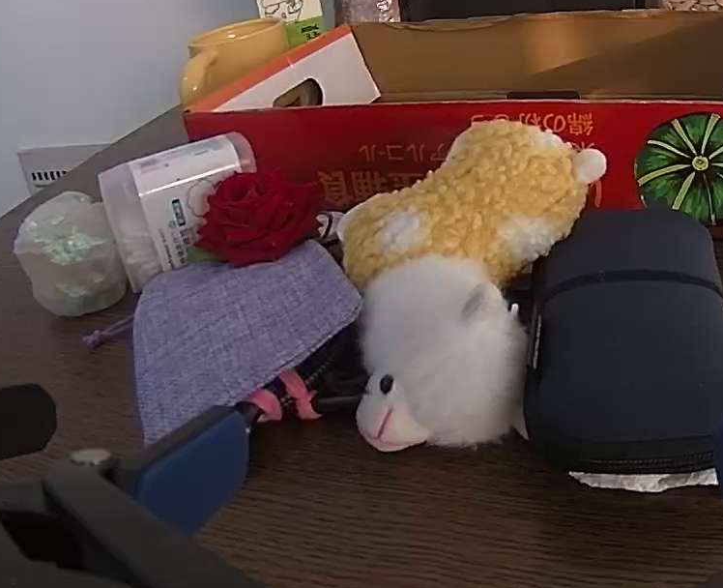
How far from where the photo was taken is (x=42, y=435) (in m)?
0.177

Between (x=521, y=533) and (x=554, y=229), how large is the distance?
0.378 feet

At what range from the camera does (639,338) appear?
0.682ft

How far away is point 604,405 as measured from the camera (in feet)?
0.627

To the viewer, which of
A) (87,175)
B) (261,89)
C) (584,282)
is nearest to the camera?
(584,282)

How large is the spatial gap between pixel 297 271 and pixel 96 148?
1092 mm

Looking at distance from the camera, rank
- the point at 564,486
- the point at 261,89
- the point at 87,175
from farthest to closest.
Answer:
the point at 87,175
the point at 261,89
the point at 564,486

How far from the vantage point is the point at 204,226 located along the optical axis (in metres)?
0.348

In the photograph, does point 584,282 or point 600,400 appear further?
point 584,282

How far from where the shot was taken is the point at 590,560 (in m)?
0.190

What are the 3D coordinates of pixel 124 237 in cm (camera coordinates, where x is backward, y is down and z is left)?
(-36.3, -2.8, 12.5)

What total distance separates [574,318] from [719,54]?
1.138ft

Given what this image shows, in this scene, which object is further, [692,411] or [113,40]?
[113,40]

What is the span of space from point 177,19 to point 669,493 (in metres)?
1.039

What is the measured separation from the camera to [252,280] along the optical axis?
0.310m

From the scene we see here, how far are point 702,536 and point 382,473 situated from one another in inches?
4.18

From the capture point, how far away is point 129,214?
0.357 metres

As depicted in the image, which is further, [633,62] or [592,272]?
[633,62]

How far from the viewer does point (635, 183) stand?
313 mm

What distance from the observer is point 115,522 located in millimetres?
77

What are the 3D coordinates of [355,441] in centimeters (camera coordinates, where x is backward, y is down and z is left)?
(-25.4, 5.3, 0.3)

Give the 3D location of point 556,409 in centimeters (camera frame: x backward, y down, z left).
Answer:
(-19.8, 3.3, -5.5)

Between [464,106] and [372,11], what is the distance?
520mm
